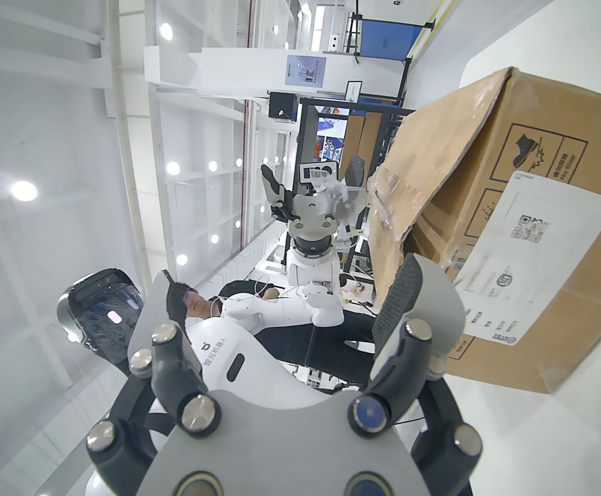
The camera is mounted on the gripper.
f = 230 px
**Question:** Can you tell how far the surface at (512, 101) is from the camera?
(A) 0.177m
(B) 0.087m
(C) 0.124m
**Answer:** (C)

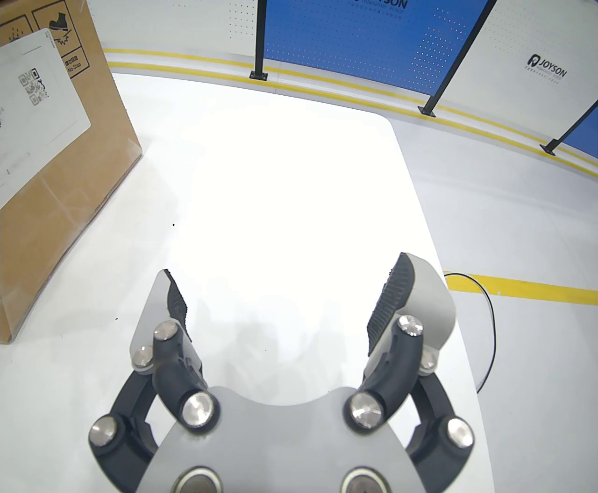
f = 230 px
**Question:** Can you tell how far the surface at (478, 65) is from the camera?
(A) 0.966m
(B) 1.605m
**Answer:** (B)

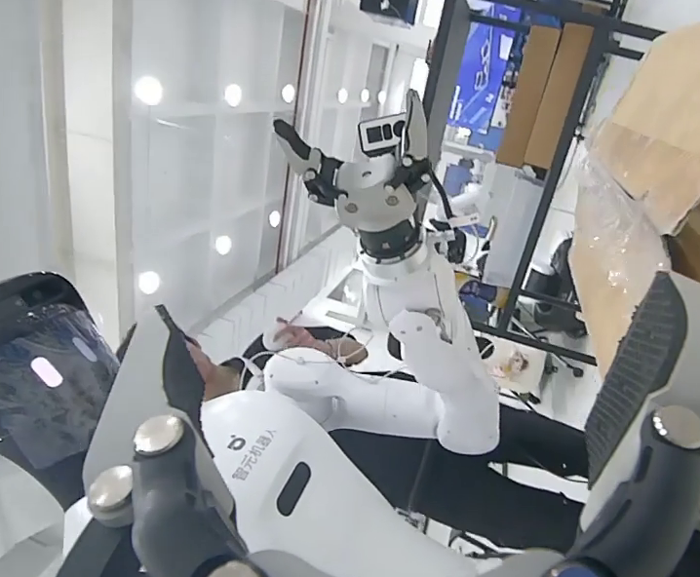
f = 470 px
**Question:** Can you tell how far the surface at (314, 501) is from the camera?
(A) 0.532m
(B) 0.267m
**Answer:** (A)

